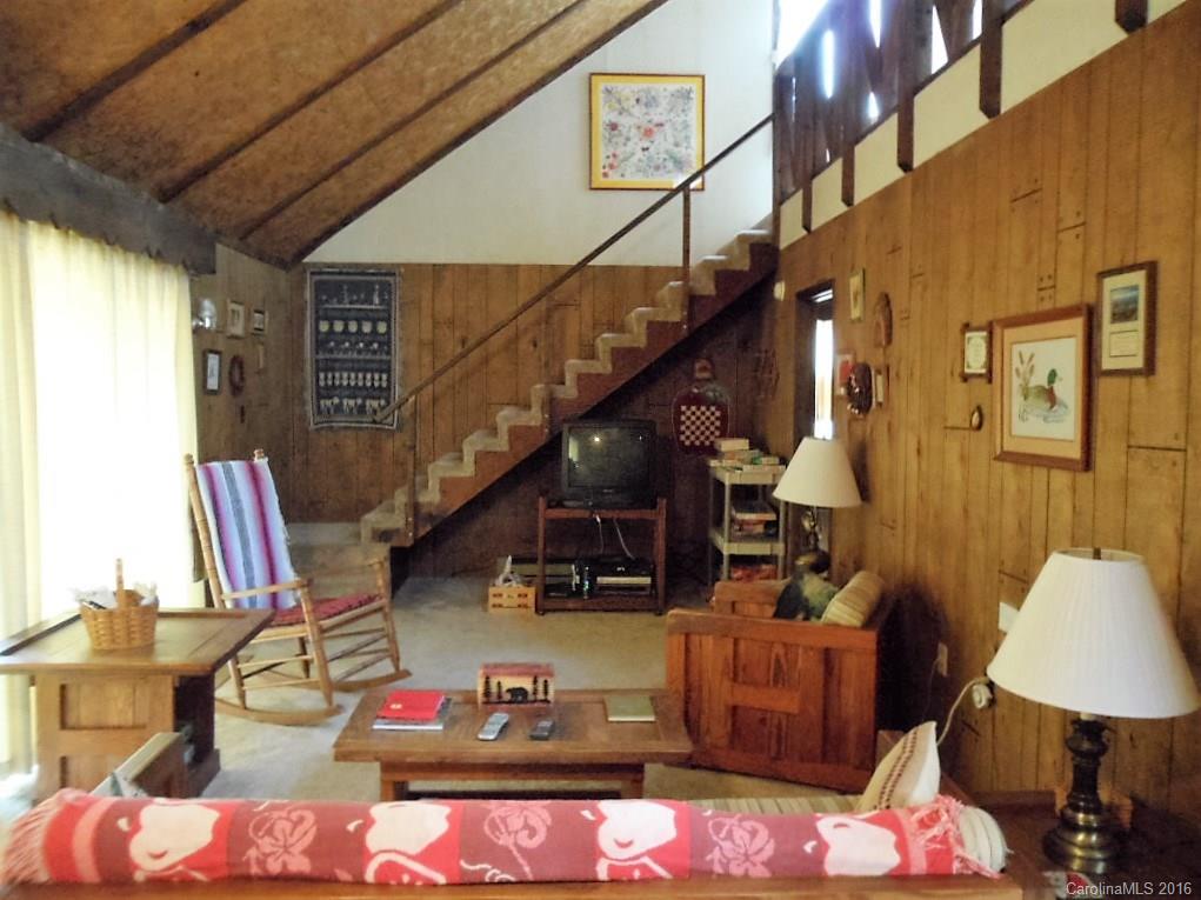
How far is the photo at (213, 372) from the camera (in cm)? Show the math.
Edges: (212, 349), (212, 395)
Actual size ≈ 27.3 cm
Apparent size = 395 - 349 = 46 px
Focal length ≈ 940 px
Distance from the camera = focal length × actual size / apparent size = 940 × 27.3 / 46 = 557.9 cm
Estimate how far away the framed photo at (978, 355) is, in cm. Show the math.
Edges: (977, 326), (976, 378)
Actual size ≈ 20.9 cm
Apparent size = √((977 - 976)² + (378 - 326)²) = 52 px
Distance from the camera = focal length × actual size / apparent size = 940 × 20.9 / 52 = 377.8 cm
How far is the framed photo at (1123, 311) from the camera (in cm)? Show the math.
Edges: (1128, 265), (1127, 375)
Actual size ≈ 33.2 cm
Apparent size = √((1128 - 1127)² + (375 - 265)²) = 110 px
Distance from the camera = focal length × actual size / apparent size = 940 × 33.2 / 110 = 283.7 cm
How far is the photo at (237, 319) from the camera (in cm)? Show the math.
Edges: (236, 302), (236, 337)
Actual size ≈ 22.5 cm
Apparent size = 337 - 302 = 35 px
Distance from the camera = focal length × actual size / apparent size = 940 × 22.5 / 35 = 604.3 cm
